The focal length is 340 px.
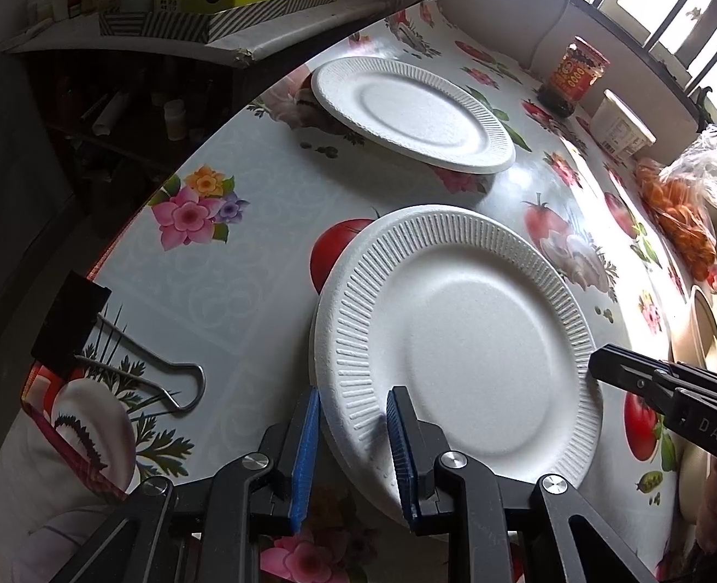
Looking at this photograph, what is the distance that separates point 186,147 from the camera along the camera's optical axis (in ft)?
1.744

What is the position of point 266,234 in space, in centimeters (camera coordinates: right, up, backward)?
(-4.7, 3.0, -16.9)

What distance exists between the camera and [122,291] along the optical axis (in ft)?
0.439

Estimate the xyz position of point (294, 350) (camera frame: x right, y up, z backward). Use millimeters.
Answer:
(-28, -26, -145)

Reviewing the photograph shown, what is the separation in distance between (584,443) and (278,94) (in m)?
0.297

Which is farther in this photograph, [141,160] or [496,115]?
[141,160]

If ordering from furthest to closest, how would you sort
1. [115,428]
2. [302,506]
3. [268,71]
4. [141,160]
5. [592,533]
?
1. [141,160]
2. [268,71]
3. [115,428]
4. [302,506]
5. [592,533]

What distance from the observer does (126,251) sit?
142mm

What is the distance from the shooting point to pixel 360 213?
0.191 m

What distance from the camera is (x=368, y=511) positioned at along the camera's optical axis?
0.120 meters

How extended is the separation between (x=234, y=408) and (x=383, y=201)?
0.143 m

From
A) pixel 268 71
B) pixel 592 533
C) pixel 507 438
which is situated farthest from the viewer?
pixel 268 71

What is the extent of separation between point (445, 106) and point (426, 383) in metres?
0.258

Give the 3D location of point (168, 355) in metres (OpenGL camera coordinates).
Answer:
(-0.083, -0.027, -0.128)

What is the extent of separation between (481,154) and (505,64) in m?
0.413

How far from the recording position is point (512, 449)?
13.7cm

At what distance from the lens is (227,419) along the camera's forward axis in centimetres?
12.4

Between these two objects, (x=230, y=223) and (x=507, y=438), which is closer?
(x=507, y=438)

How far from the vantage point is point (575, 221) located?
0.853 feet

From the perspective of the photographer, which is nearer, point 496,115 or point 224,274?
point 224,274

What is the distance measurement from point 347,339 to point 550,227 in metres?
0.209

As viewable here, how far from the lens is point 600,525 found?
0.150ft

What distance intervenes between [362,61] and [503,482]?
33.0 cm
